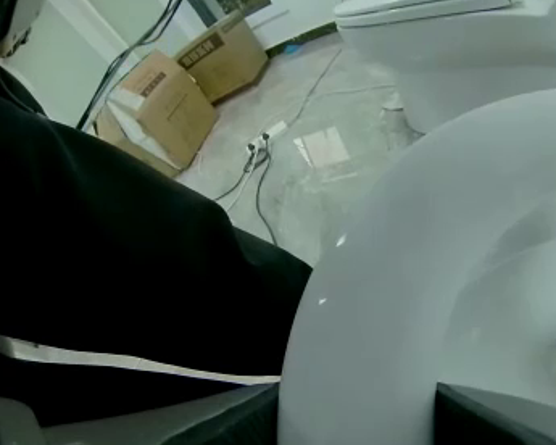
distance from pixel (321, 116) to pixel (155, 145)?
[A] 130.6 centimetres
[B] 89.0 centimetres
B
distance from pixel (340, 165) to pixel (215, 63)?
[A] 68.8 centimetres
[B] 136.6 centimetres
B
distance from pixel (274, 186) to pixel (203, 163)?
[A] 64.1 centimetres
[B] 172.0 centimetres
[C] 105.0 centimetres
A
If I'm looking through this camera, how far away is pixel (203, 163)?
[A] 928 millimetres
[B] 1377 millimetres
B
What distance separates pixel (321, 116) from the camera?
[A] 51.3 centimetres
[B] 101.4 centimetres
B
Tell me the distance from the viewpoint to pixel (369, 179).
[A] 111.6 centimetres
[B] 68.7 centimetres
B
